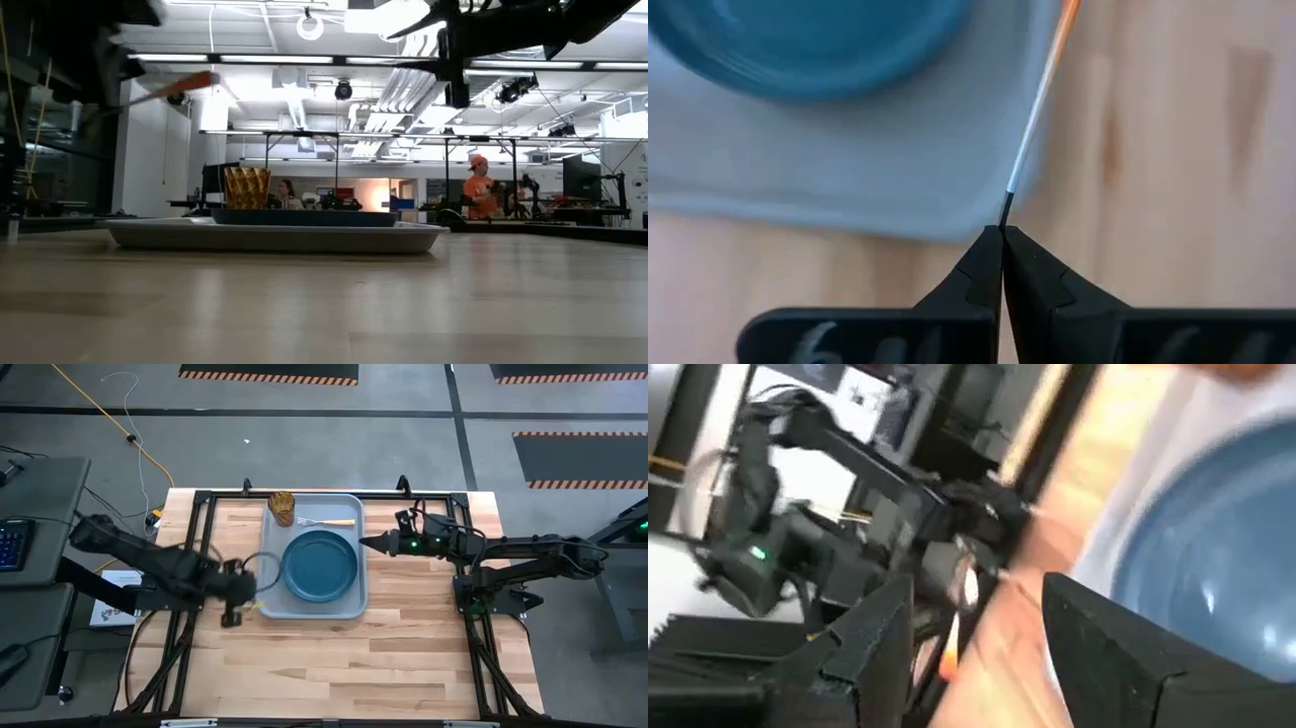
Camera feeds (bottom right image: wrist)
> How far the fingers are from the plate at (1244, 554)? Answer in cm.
30.3
